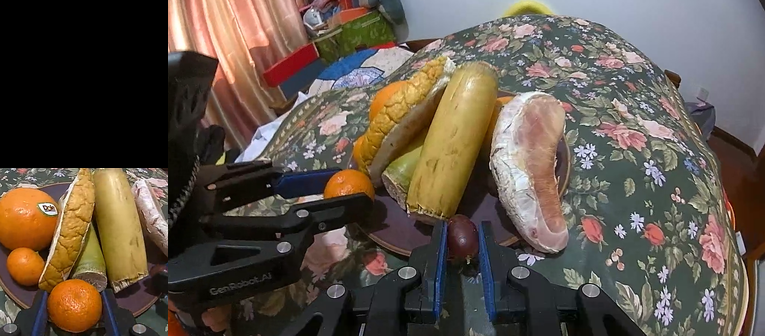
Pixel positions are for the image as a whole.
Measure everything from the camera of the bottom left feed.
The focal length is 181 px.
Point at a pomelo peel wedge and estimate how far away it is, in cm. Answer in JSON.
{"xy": [72, 229], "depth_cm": 12.3}
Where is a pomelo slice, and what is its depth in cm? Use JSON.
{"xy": [159, 219], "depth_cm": 15.2}
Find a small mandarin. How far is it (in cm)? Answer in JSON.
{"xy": [25, 266], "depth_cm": 13.5}
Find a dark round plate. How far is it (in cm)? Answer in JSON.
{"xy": [5, 276], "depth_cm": 14.8}
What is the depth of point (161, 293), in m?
0.147
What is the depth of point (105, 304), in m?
0.103
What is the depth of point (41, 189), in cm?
23.2
